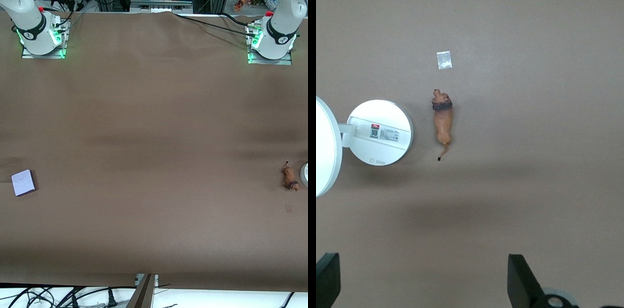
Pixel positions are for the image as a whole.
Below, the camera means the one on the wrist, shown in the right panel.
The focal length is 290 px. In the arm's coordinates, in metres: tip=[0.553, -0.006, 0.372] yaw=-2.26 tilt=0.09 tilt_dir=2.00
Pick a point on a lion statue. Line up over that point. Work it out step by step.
Lion statue: pixel (442, 120)
Spot straight below the gripper: (445, 151)
Gap right in the image ≈ -0.002 m
Gap up in the image ≈ 0.061 m
Image right, in the arm's axes = (cos(yaw), sin(yaw)) = (cos(-2.26), sin(-2.26)) = (-0.636, -0.772)
Image up, in the arm's axes = (-sin(yaw), cos(yaw)) = (0.772, -0.636)
Move = gap right × image right + gap up × image up = -0.002 × (-0.636, -0.772) + 0.061 × (0.772, -0.636) = (0.048, -0.037) m
Target = tip + move = (0.553, -0.006) + (0.048, -0.037) = (0.601, -0.043) m
Distance to move = √(0.048² + (-0.037)²) = 0.061 m
Lined up before the move (within 0.02 m)? 0.061 ≥ 0.02, so no
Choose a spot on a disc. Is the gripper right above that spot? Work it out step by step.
Disc: pixel (381, 132)
Spot straight below the gripper: (445, 151)
Gap right in the image ≈ -0.114 m
Gap up in the image ≈ 0.039 m
Image right, in the arm's axes = (cos(yaw), sin(yaw)) = (cos(-2.26), sin(-2.26)) = (-0.636, -0.772)
Image up, in the arm's axes = (-sin(yaw), cos(yaw)) = (0.772, -0.636)
Move = gap right × image right + gap up × image up = -0.114 × (-0.636, -0.772) + 0.039 × (0.772, -0.636) = (0.103, 0.063) m
Target = tip + move = (0.553, -0.006) + (0.103, 0.063) = (0.656, 0.057) m
Distance to move = √(0.103² + 0.063²) = 0.121 m
Lined up (within 0.02 m)? 0.121 ≥ 0.02, so no
